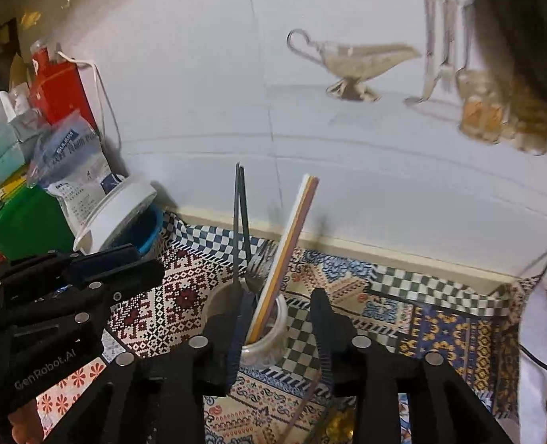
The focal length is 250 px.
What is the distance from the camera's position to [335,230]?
0.35 meters

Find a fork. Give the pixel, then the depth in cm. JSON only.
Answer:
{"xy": [259, 261], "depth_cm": 39.2}

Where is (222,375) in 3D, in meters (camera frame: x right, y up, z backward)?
(-0.017, -0.050, -0.067)

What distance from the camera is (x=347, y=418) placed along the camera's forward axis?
0.660 ft

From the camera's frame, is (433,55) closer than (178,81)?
Yes

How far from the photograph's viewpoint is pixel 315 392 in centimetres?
23.6

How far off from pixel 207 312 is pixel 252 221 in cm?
19.9

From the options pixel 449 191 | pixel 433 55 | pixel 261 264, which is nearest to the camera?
pixel 433 55

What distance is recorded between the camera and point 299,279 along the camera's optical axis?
360 mm

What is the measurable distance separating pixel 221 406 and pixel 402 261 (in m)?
0.31

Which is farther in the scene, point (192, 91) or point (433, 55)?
point (192, 91)

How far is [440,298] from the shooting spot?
0.942ft

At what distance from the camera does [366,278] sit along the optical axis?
1.095 feet

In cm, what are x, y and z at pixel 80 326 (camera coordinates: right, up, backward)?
(-7.8, -4.0, -6.9)

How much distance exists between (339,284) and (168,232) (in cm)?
34.1

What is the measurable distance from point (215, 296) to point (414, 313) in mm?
269

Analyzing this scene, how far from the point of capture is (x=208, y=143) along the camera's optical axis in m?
0.34

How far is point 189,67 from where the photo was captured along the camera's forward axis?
0.847 feet
